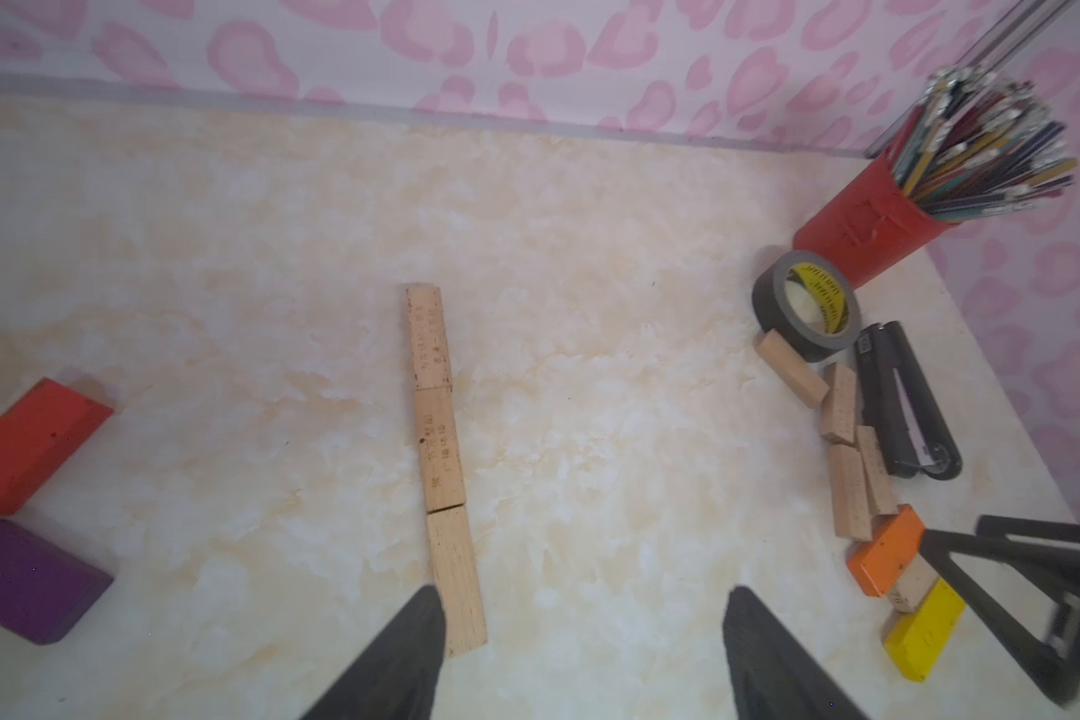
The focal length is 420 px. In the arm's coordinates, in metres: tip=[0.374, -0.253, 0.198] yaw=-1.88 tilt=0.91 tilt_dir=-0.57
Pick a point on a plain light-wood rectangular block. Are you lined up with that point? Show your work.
Plain light-wood rectangular block: pixel (433, 400)
Where the gripper would land if lowered vertically: (489, 577)
Offset right in the picture ≈ -0.047 m
Offset up in the picture ≈ 0.101 m
Picture right, in the arm's axes = (cos(yaw), sin(yaw)) = (cos(-1.88), sin(-1.88)) = (-0.304, -0.953)
Picture up, in the arm's axes = (-sin(yaw), cos(yaw)) = (0.953, -0.304)
Move = offset right × picture right + offset up × picture up = -0.047 × (-0.304, -0.953) + 0.101 × (0.953, -0.304) = (0.111, 0.014) m
New position = tip + move = (0.374, -0.253) + (0.111, 0.014) = (0.485, -0.239) m
Distance to move = √(0.111² + 0.014²) = 0.112 m
Lined up (within 0.02 m)? 0.112 ≥ 0.02, so no
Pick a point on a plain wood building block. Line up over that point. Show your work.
Plain wood building block: pixel (847, 483)
Where the gripper would land if lowered vertically: (489, 577)
Offset right in the picture ≈ 0.291 m
Offset up in the picture ≈ 0.064 m
Picture right, in the arm's axes = (cos(yaw), sin(yaw)) = (cos(-1.88), sin(-1.88)) = (-0.304, -0.953)
Picture up, in the arm's axes = (-sin(yaw), cos(yaw)) = (0.953, -0.304)
Move = offset right × picture right + offset up × picture up = 0.291 × (-0.304, -0.953) + 0.064 × (0.953, -0.304) = (-0.027, -0.297) m
New position = tip + move = (0.374, -0.253) + (-0.027, -0.297) = (0.347, -0.550) m
Distance to move = √((-0.027)² + (-0.297)²) = 0.298 m
Lined up before moving (within 0.02 m)? 0.298 ≥ 0.02, so no
